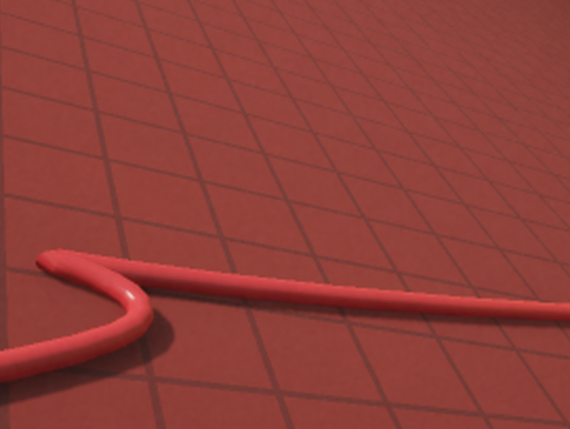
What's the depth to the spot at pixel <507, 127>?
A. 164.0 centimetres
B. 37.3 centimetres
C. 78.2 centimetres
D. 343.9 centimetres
B
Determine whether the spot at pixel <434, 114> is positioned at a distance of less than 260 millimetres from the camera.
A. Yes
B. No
B
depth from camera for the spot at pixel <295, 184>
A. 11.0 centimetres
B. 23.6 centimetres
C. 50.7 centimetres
B
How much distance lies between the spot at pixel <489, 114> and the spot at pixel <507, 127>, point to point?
1.0 centimetres
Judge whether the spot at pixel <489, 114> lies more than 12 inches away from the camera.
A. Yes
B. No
A
